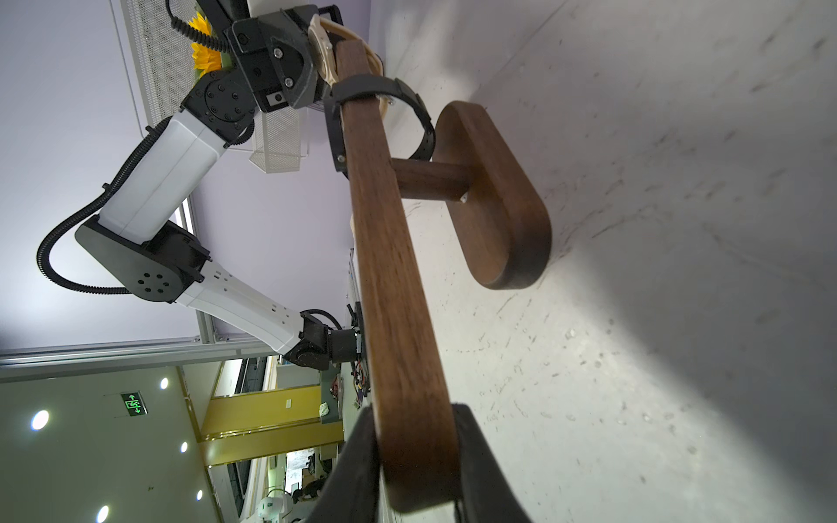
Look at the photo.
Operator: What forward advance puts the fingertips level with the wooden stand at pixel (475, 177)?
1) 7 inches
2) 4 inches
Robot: 2
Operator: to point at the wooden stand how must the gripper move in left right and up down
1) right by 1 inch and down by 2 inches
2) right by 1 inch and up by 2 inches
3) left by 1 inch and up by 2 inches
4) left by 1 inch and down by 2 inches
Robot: 2
